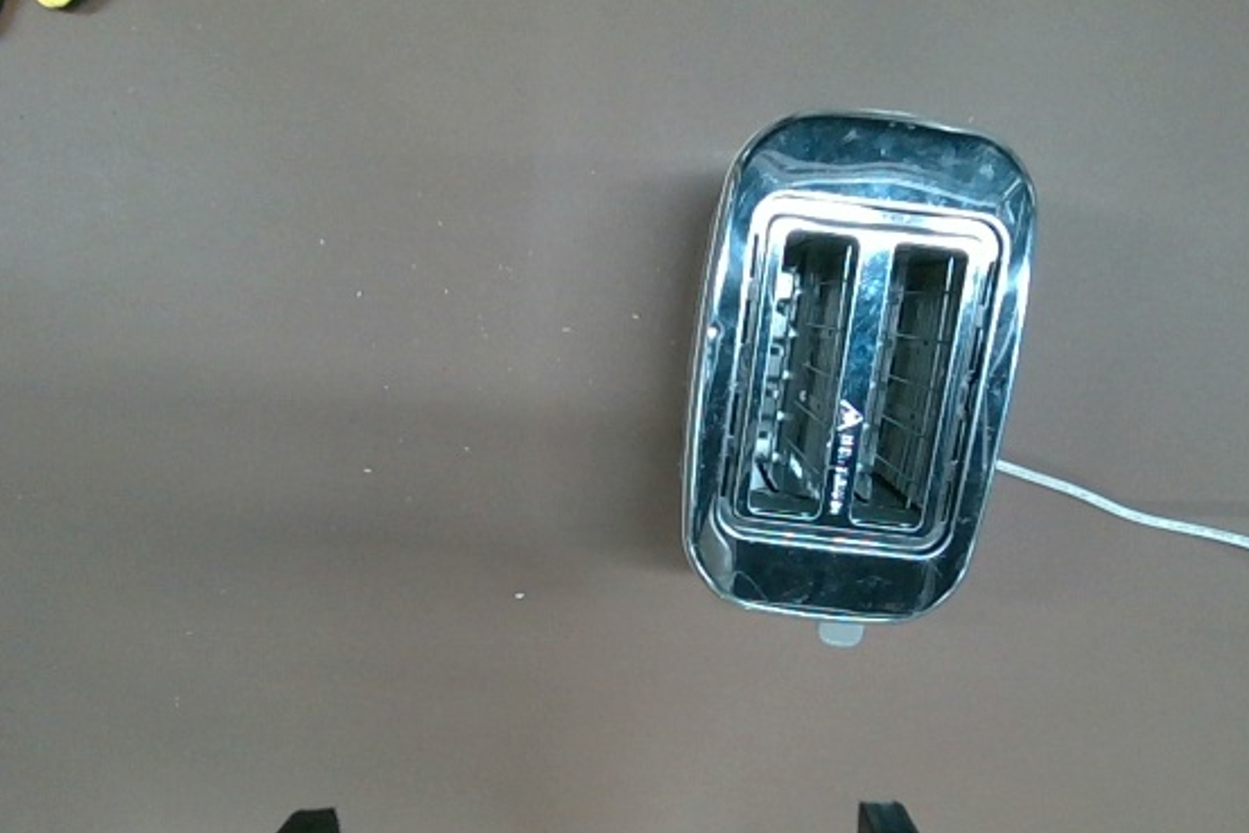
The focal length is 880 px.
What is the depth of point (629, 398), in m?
0.605
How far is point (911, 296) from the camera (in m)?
0.460
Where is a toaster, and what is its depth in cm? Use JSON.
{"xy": [854, 398], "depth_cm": 42.7}
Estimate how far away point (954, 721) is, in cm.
65.5
